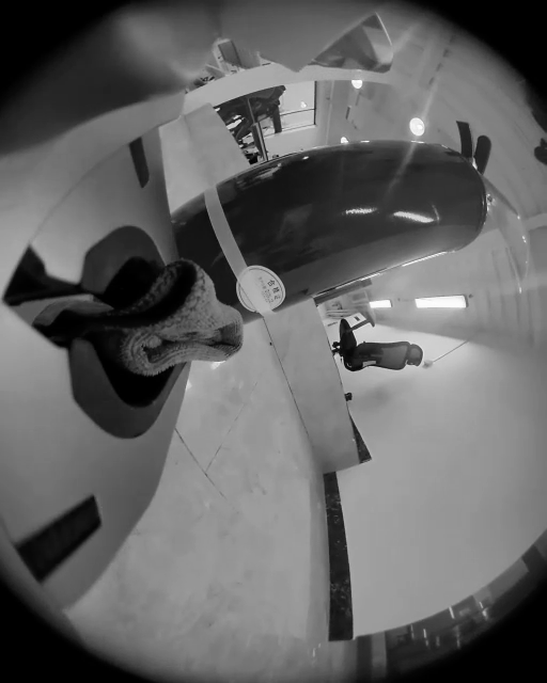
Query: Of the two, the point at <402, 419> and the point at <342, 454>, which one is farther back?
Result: The point at <402, 419>
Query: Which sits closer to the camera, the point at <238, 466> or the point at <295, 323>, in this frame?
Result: The point at <238, 466>
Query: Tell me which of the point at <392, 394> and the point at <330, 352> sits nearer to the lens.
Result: The point at <330, 352>
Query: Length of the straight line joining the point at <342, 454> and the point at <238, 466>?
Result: 101.9 centimeters
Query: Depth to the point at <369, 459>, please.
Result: 89.1 centimeters
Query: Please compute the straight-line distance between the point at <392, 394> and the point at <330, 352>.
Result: 127.8 centimeters
